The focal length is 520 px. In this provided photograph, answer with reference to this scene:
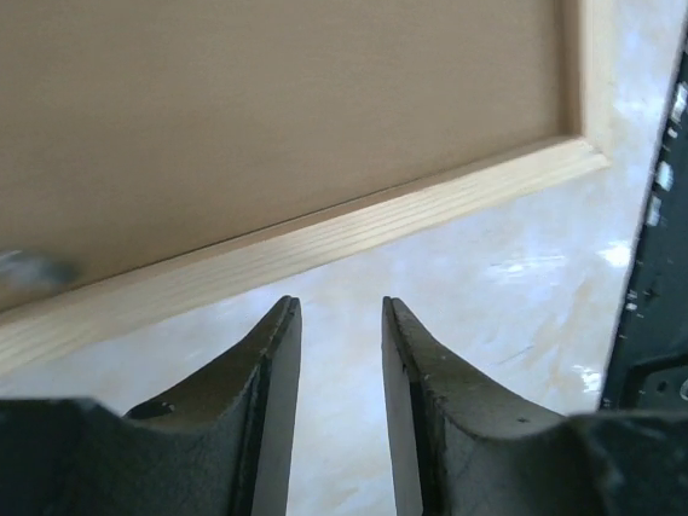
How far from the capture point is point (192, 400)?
80 millimetres

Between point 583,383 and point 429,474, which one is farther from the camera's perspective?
point 583,383

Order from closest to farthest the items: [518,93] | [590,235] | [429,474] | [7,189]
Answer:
1. [429,474]
2. [7,189]
3. [518,93]
4. [590,235]

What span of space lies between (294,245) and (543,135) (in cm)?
10.2

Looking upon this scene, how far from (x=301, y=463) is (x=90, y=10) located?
179 millimetres

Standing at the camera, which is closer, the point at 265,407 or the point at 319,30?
the point at 265,407

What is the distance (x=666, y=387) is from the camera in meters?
0.275

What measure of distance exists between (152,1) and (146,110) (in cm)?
2.9

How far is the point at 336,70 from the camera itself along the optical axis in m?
0.161

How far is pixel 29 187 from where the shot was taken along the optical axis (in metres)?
0.142

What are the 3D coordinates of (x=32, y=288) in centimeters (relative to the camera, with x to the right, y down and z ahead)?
(-9.1, 0.9, 15.1)

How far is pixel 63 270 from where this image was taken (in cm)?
15.2

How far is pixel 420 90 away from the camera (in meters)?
0.172

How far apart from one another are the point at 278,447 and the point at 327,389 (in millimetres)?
116

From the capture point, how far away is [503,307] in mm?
229

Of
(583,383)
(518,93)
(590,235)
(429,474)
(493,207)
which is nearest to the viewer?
(429,474)

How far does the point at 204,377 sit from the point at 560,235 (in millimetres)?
182

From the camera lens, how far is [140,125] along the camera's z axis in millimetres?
148

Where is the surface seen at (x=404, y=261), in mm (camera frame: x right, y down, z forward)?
(23, 1, 203)

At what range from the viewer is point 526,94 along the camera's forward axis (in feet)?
0.610

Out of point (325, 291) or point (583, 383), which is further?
point (583, 383)

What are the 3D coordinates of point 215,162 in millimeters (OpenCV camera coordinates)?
(-39, -29, 158)

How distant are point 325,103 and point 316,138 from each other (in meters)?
0.011
